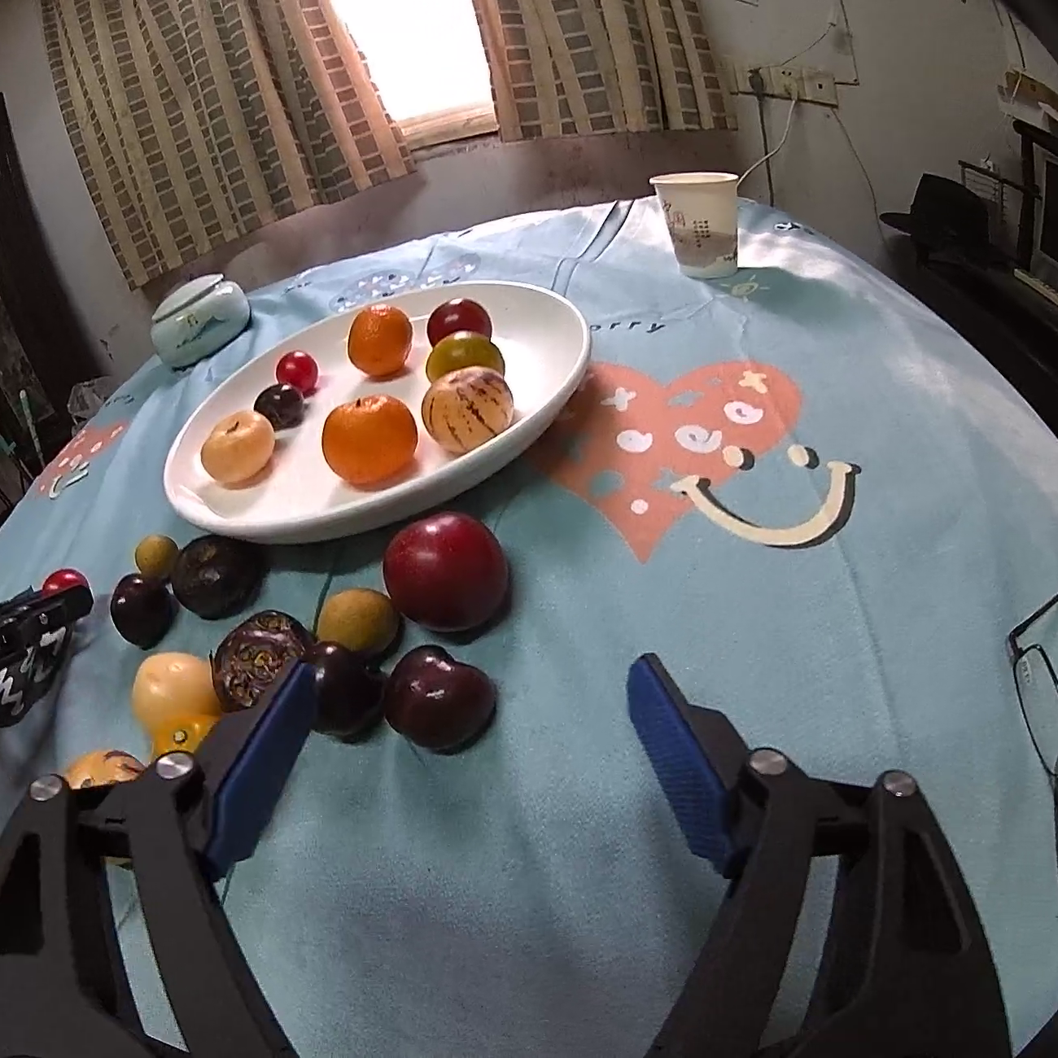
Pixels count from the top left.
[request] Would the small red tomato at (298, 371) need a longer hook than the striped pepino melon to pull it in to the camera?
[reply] yes
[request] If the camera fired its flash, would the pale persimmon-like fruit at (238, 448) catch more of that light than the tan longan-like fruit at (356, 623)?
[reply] no
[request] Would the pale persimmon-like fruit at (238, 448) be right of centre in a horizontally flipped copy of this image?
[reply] yes
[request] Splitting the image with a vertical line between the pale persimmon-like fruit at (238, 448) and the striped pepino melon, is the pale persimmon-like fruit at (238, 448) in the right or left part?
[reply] left
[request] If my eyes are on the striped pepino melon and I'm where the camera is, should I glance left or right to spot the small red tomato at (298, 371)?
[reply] left
